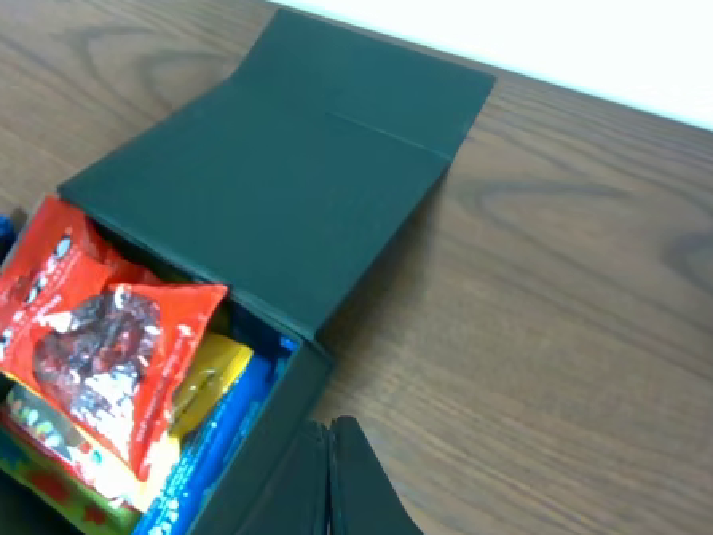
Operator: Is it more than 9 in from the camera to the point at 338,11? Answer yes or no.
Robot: yes
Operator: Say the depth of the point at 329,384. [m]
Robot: 0.340 m
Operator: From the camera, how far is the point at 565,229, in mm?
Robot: 352 mm
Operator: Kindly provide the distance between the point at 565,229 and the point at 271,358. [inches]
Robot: 8.3 in
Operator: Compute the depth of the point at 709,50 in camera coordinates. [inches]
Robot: 13.0 in
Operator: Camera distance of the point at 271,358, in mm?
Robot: 313 mm
